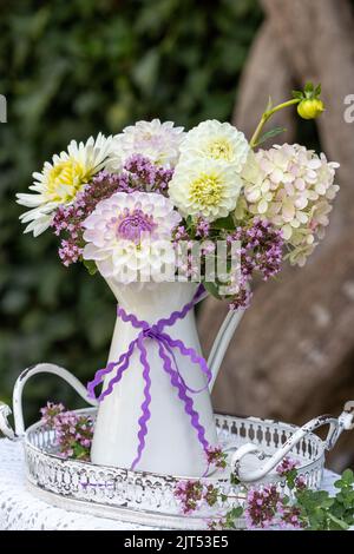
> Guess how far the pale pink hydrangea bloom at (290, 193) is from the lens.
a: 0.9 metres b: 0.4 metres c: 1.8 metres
c
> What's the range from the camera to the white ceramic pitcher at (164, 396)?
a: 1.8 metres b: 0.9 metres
a
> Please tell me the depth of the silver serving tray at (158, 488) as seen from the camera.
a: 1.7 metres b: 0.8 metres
a
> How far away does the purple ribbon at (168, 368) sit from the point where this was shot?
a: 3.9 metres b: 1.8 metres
b
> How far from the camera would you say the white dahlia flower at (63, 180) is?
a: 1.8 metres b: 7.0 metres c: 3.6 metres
a
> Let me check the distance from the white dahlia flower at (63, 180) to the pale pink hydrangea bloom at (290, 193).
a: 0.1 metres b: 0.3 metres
b
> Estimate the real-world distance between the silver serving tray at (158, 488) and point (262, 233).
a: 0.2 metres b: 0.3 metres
b
